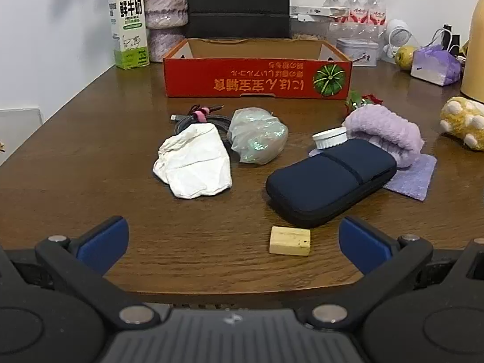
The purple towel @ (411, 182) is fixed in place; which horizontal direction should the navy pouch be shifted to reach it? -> Right
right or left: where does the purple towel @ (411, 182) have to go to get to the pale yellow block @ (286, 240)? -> Left
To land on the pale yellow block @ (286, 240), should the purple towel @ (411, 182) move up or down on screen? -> Down
